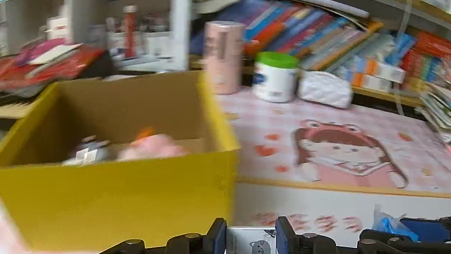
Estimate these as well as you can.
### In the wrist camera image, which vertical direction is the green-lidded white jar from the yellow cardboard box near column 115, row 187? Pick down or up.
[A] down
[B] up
B

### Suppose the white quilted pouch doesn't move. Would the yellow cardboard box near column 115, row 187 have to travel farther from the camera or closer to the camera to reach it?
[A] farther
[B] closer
A

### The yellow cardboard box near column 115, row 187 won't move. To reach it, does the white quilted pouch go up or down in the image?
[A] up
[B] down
B

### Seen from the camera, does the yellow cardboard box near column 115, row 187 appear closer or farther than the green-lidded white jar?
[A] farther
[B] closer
B

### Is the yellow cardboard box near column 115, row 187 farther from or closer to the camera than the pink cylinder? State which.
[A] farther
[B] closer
B

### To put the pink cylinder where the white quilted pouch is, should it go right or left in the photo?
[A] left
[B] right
B

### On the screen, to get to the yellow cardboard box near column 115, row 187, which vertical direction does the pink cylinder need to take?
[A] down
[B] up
A

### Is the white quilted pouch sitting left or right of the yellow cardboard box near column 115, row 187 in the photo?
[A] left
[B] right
B

